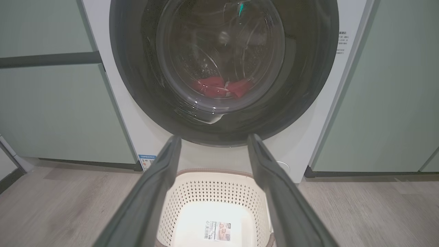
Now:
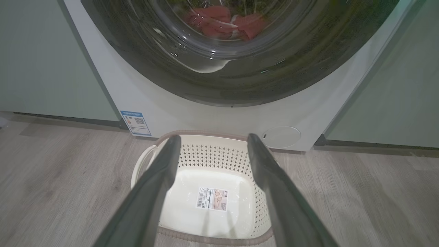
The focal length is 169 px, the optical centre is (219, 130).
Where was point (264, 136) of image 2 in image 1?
hidden
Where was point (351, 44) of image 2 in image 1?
[307, 101]
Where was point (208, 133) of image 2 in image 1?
[211, 170]
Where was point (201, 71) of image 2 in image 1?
[204, 122]
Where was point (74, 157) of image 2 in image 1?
[93, 198]
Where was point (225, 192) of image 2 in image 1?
[229, 224]
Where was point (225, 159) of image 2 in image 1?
[227, 193]
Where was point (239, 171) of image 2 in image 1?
[240, 203]
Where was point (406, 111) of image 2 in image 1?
[373, 143]
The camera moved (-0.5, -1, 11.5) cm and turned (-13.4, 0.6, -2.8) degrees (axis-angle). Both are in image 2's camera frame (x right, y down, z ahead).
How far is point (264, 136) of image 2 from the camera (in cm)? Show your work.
Same point in image 1: hidden, so can't triangulate
Depth ≈ 54.7 cm
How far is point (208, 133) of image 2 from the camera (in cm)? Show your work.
Same point in image 1: (211, 170)
Lens distortion: small
Without the rotation = (211, 170) rotated by (13.4, -0.6, 2.8) degrees = (209, 129)
Parallax in y = 129 - 133 = -4 px, too small to triangulate
Depth ≈ 46.7 cm
